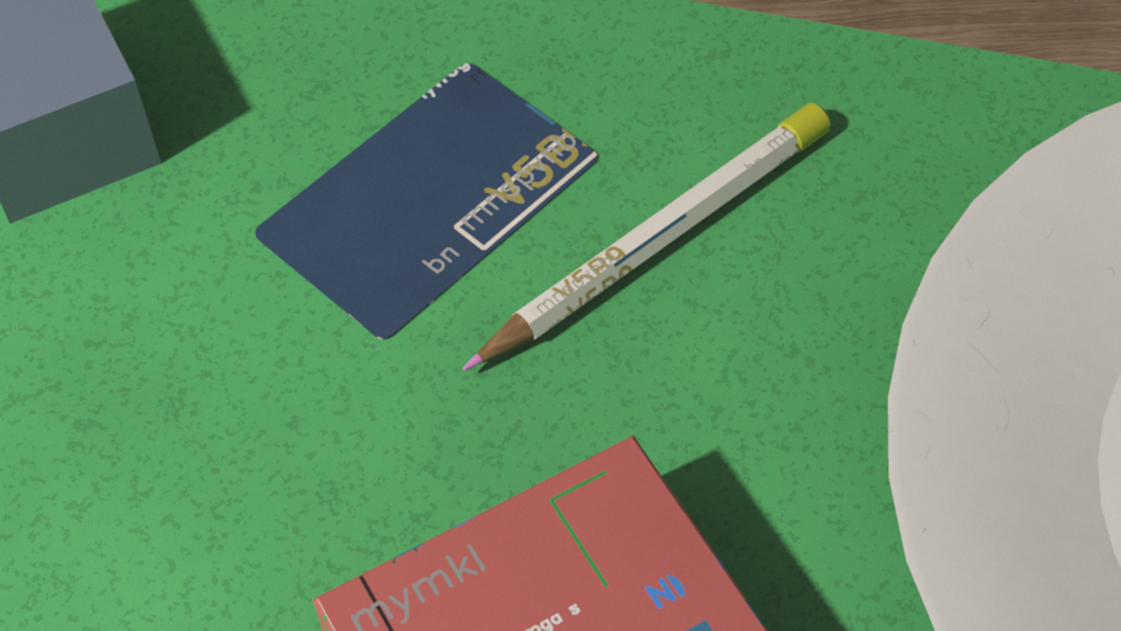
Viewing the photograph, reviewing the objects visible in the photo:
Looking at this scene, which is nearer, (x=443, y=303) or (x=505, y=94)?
(x=443, y=303)

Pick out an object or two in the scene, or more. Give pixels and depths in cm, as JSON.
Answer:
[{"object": "card", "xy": [425, 199], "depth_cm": 53.1}]

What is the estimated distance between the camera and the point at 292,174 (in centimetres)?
53.8

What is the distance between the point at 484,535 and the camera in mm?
441

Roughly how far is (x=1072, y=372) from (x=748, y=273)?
0.294 ft

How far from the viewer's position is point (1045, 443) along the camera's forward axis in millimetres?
474

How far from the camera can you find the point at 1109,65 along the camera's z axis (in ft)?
5.72

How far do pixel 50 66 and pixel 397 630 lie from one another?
0.19 meters

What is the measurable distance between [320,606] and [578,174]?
0.16 metres

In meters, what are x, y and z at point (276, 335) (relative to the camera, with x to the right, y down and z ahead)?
(-0.076, 0.005, 0.507)

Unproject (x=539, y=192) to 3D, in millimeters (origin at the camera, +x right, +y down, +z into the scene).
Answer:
(-6, -35, 531)

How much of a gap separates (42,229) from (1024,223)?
0.27 meters

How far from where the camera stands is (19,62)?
0.52 metres

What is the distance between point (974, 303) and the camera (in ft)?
1.60

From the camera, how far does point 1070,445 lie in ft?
1.56

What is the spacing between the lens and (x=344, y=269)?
51.8cm

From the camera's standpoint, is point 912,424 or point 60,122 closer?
point 912,424
